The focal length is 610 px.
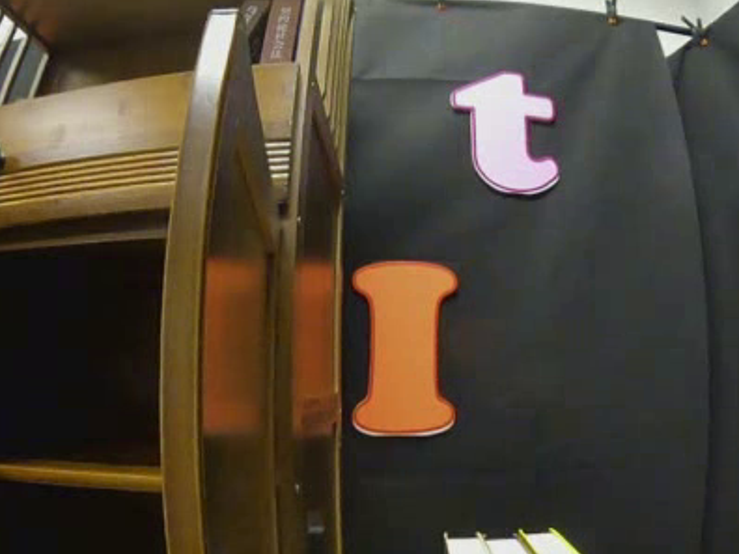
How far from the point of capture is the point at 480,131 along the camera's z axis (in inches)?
42.58

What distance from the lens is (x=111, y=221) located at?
495 mm

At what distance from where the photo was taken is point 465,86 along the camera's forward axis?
1.108 metres

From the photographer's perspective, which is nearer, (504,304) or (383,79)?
(504,304)

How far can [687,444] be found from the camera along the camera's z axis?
2.988 ft

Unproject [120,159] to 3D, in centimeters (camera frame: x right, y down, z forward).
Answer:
(-22.2, -12.7, 49.8)

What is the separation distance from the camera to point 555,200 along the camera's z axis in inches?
41.22

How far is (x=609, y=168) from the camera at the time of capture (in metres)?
1.055

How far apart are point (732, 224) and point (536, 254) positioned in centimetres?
39.4

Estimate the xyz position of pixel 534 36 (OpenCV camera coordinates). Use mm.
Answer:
(331, -596, 1150)

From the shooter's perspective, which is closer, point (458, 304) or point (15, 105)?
point (15, 105)

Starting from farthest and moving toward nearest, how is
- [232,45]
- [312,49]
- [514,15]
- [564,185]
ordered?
[514,15] > [564,185] > [312,49] > [232,45]

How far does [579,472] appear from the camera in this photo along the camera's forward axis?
92.9cm

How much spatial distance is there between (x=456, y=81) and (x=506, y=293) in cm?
49.1

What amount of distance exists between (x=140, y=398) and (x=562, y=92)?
98.7 centimetres

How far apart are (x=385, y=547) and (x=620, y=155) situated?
0.932 metres

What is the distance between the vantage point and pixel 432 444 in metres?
0.963

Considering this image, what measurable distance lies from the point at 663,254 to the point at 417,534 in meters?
0.726

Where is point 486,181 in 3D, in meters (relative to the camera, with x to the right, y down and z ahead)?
(0.207, -0.200, 1.059)

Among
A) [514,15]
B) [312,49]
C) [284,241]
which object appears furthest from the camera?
[514,15]

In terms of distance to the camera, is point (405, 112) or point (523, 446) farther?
point (405, 112)

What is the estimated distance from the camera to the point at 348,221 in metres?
1.052

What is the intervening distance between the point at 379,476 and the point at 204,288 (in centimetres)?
87.0
